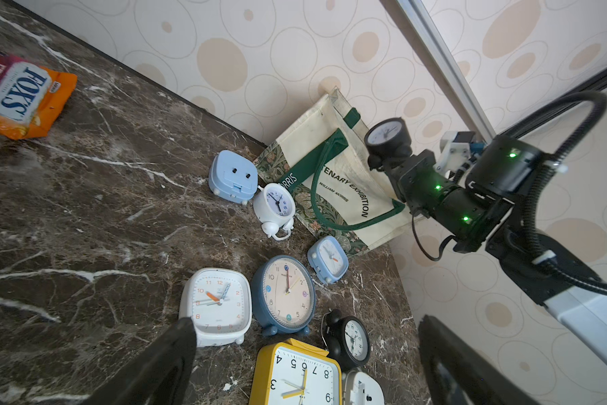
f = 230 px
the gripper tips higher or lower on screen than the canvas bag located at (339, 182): Lower.
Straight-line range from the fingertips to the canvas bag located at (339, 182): 14.9 inches.
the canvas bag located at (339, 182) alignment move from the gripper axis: Right 2.7 inches and down 3.3 inches.
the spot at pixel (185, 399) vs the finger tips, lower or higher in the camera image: Lower.
